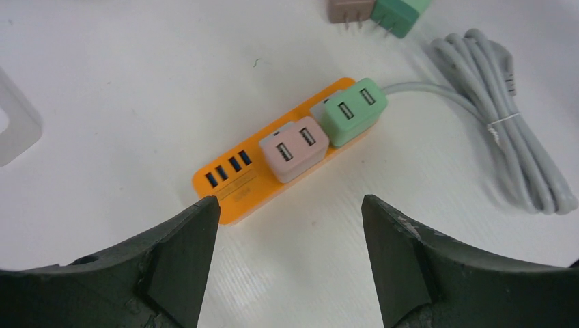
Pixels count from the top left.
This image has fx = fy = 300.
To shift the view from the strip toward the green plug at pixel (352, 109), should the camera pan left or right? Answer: right
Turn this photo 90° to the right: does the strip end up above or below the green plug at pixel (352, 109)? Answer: above
